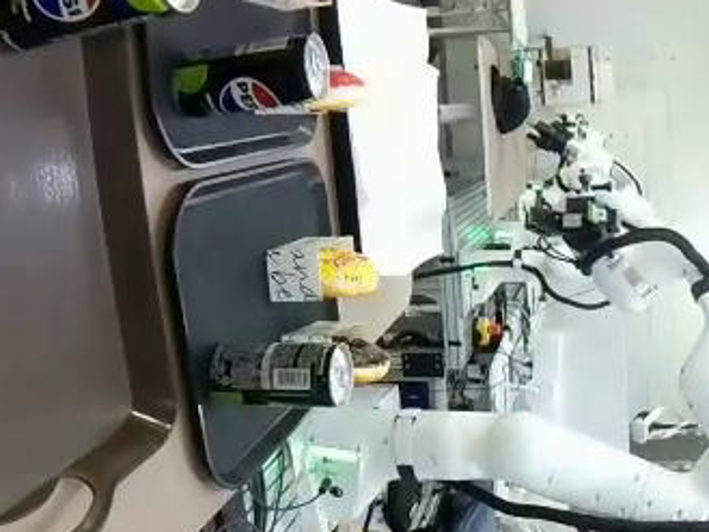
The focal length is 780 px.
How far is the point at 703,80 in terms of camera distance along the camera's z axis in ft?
11.788

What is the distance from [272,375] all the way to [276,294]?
149 millimetres

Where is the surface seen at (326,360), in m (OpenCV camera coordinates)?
(-0.023, 0.075, 0.620)

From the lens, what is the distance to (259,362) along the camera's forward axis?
0.651 metres

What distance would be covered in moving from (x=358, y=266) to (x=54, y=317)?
1.311 ft

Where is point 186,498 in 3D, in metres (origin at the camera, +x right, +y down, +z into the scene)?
(-0.137, 0.181, 0.591)

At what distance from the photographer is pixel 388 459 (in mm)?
1190

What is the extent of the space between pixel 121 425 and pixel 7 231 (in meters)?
0.165

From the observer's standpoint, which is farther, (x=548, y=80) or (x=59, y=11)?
(x=548, y=80)

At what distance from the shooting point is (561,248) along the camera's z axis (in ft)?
3.929

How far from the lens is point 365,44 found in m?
0.955

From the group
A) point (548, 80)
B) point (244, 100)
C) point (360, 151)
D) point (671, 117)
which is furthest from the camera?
point (671, 117)

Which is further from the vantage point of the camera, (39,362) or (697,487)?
(697,487)

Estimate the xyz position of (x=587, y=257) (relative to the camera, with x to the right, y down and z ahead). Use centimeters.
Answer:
(35.4, -1.9, 115.3)

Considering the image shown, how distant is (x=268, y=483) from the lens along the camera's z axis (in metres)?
1.077

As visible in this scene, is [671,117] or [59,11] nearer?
[59,11]

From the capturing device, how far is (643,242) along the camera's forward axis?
3.652 feet

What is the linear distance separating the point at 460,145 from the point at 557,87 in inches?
21.43

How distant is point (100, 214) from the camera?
1.644 ft

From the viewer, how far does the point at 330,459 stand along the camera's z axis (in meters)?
1.197

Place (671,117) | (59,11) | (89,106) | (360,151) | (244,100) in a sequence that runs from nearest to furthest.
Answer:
(59,11) < (89,106) < (244,100) < (360,151) < (671,117)

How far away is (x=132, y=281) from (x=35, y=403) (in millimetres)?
119

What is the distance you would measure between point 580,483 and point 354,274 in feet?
1.815
